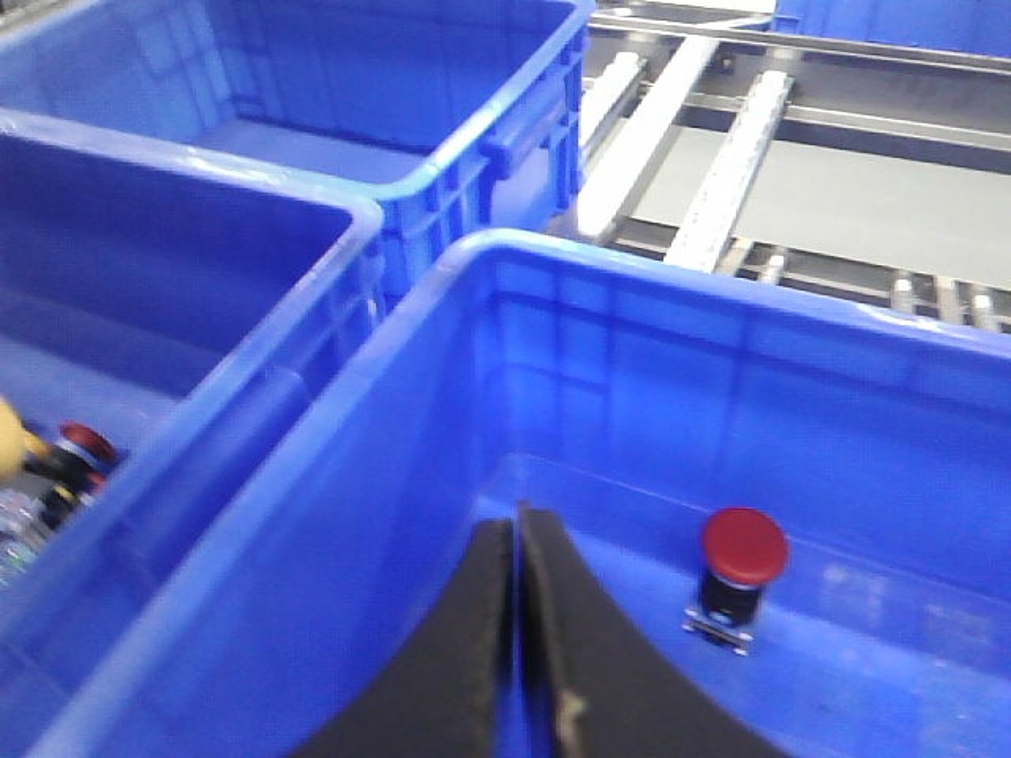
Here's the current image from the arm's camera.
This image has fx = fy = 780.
Side to side, the width of the red button located at [746, 548] is about 3.7 cm.
Of the red button located at [746, 548] and the crate located at [184, 303], the one in front from the camera's view is the red button.
